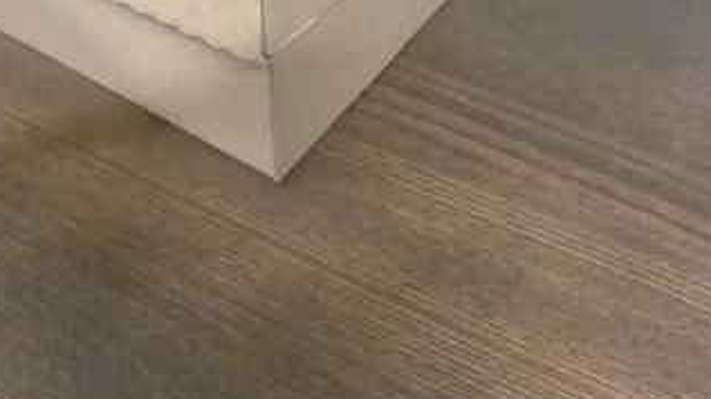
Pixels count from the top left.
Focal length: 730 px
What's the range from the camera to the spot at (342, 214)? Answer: 0.257 meters
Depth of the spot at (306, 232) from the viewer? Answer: 0.252 meters
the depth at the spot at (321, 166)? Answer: 0.269 meters
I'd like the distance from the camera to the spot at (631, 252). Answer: 0.253 meters
